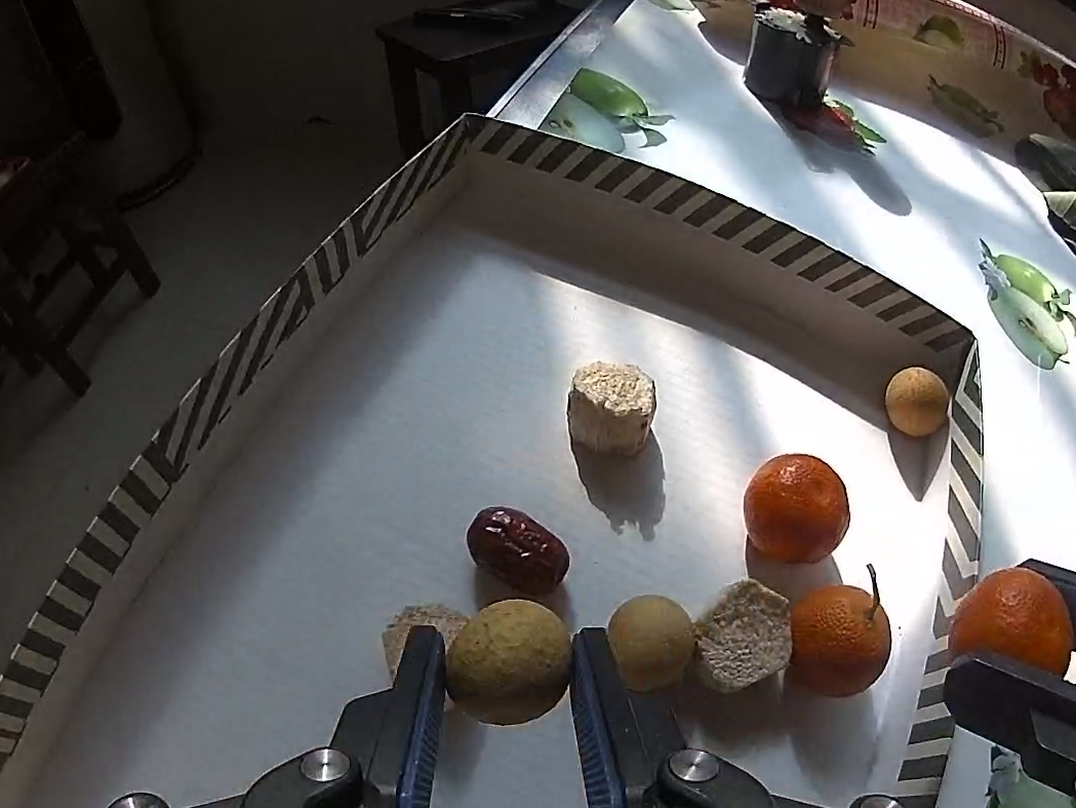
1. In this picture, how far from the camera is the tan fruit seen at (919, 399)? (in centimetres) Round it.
19 cm from the camera.
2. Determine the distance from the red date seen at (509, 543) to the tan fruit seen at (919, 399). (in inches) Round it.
It comes to 6 in.
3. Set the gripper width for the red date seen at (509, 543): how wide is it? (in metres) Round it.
Approximately 0.02 m.
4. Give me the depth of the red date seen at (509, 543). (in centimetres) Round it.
I'd say 17 cm.
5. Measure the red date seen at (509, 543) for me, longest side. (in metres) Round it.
That's around 0.03 m.
